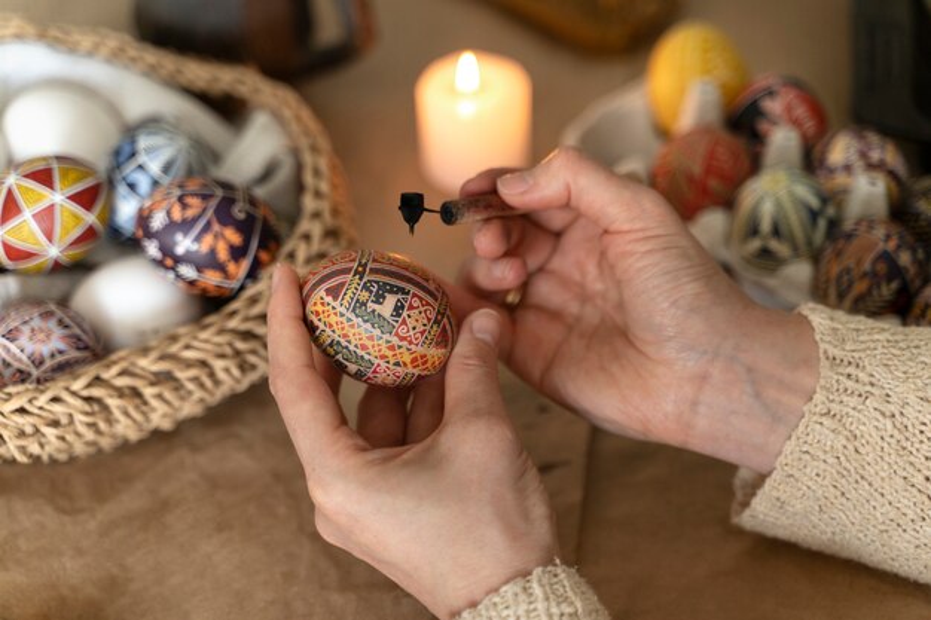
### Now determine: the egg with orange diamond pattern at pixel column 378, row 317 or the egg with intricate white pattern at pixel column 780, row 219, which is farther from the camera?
Looks like the egg with intricate white pattern.

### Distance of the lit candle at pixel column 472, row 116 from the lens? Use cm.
I'd estimate 65.9 cm.

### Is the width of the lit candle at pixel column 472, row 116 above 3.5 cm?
Yes

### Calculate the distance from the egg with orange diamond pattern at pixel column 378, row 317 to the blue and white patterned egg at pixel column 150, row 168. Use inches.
roughly 5.8 in

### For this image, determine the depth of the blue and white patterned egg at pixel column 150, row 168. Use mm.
Its depth is about 582 mm.

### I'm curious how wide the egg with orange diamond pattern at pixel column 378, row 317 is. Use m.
0.044 m wide.

